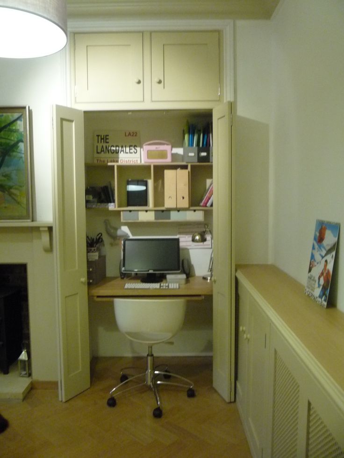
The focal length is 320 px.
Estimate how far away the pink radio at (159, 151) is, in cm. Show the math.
Opposite edges: (142, 151), (171, 151)
Physical size ≈ 24.1 cm
Size in the image = 171 - 142 = 29 px
Depth = focal length · physical size / size in the image = 320 · 24.1 / 29 = 265.9 cm
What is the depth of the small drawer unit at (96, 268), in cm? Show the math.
Opposite edges: (99, 255), (100, 282)
Physical size ≈ 22.2 cm
Size in the image = √((100 - 99)² + (282 - 255)²) = 27 px
Depth = focal length · physical size / size in the image = 320 · 22.2 / 27 = 263.1 cm
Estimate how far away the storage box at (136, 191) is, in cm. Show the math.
Opposite edges: (137, 179), (137, 206)
Physical size ≈ 23.5 cm
Size in the image = 206 - 179 = 27 px
Depth = focal length · physical size / size in the image = 320 · 23.5 / 27 = 278.5 cm
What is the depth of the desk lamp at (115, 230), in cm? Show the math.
Opposite edges: (103, 221), (129, 237)
Physical size ≈ 26.9 cm
Size in the image = √((129 - 103)² + (237 - 221)²) = 31 px
Depth = focal length · physical size / size in the image = 320 · 26.9 / 31 = 277.7 cm
